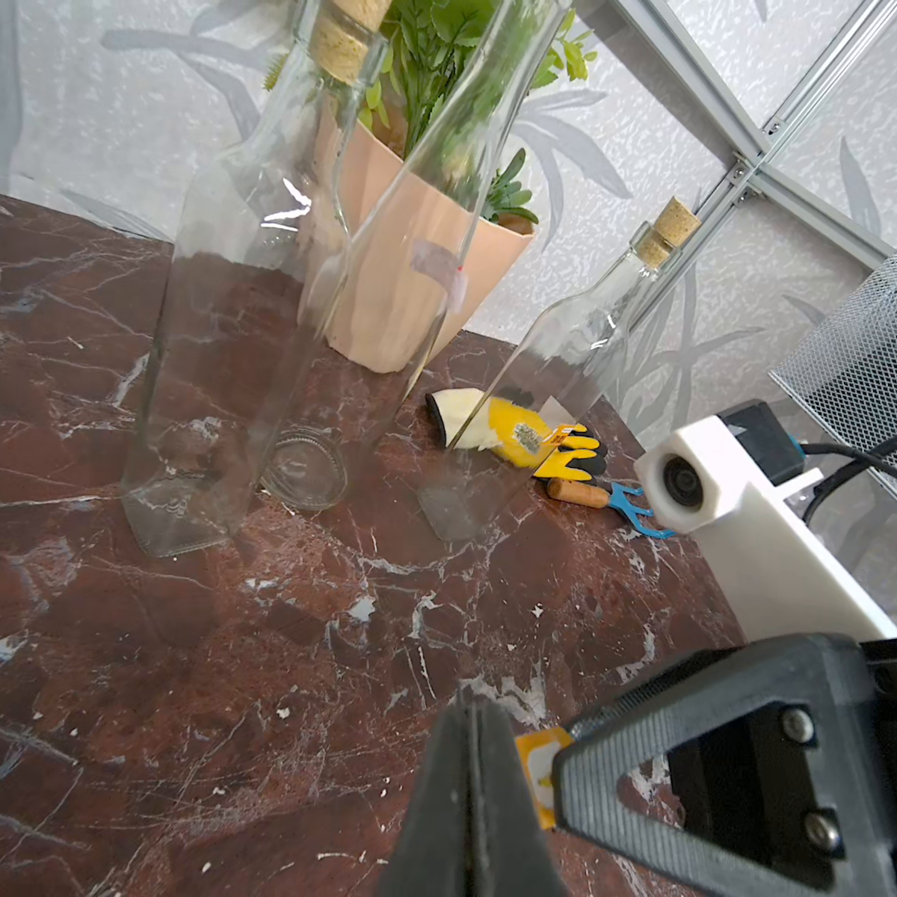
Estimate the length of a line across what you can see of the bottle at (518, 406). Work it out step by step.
Real span ≈ 24.5 cm
Edges: (420, 503), (661, 267)
Span in pixels = sqrt((661 - 420)^2 + (503 - 267)^2) = 337 px
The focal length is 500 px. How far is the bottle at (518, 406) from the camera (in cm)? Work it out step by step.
Depth = focal length * real span / span in pixels = 500 * 24.5 / 337 = 36.4 cm
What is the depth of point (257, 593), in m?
0.30
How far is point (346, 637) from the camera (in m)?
0.31
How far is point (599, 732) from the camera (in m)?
0.13
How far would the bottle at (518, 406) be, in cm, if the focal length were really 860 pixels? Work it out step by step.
Depth = focal length * real span / span in pixels = 860 * 24.5 / 337 = 62.5 cm
